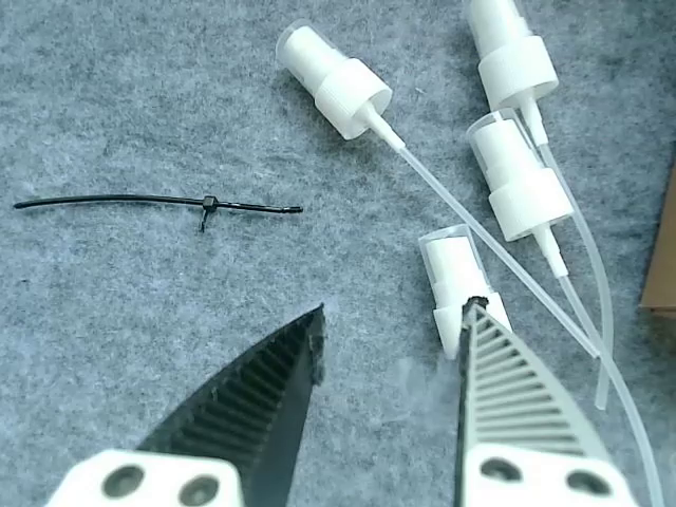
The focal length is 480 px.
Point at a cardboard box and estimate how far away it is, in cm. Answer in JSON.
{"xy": [658, 300], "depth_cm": 14.9}
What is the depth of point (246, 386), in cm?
10.0
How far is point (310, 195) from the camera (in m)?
0.17
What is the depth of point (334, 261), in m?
0.17
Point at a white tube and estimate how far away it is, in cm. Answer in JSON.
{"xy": [407, 155], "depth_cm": 16.9}
